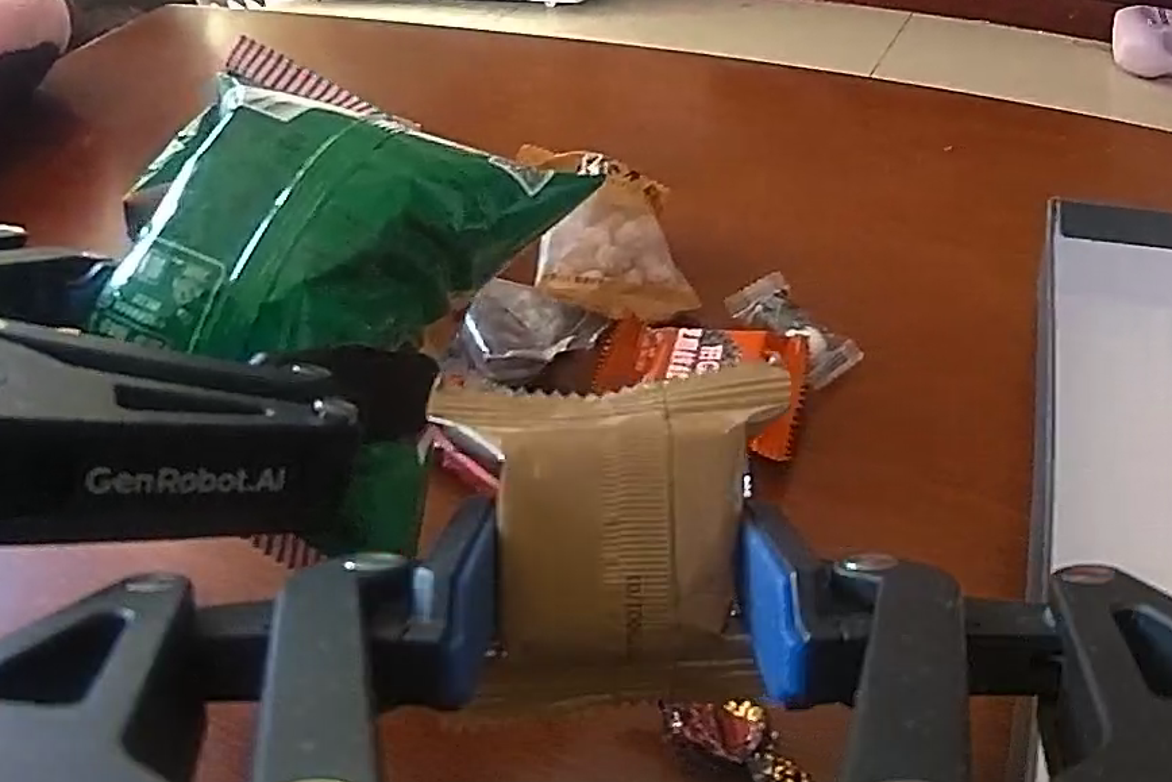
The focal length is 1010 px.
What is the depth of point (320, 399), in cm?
16.6
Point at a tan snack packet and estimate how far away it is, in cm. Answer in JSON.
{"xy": [615, 489], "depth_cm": 12.4}
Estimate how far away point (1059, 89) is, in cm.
156.5
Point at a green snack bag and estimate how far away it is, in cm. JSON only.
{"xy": [308, 227], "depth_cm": 20.5}
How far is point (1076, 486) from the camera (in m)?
0.278
